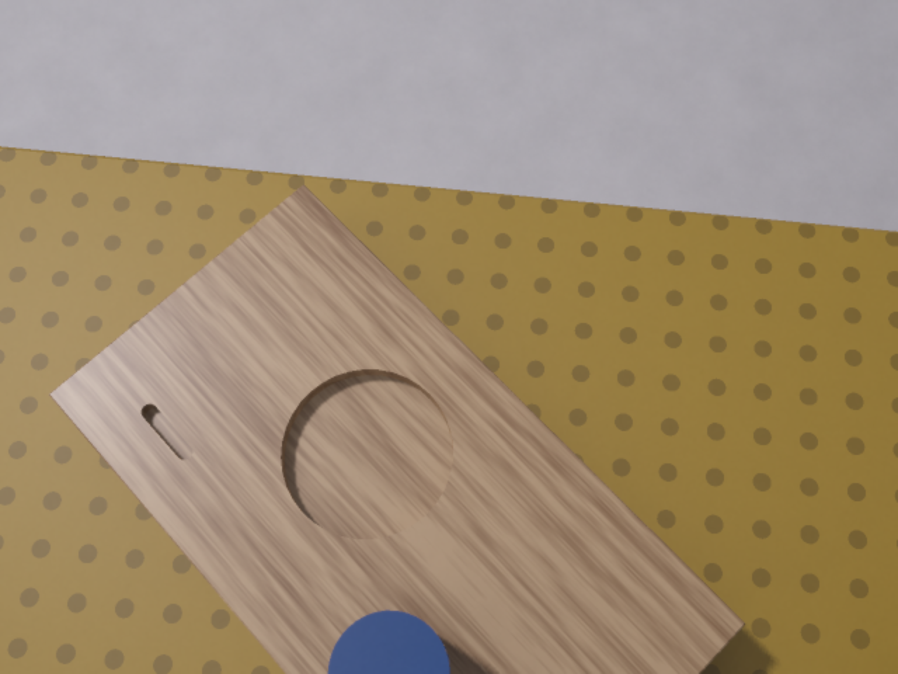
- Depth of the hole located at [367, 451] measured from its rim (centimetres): 0.7
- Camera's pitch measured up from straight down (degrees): 18
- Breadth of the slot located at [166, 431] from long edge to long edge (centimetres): 0.5
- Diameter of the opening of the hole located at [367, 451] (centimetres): 5.4
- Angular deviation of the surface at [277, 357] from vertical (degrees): 90
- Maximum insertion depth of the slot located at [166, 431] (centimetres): 0.5
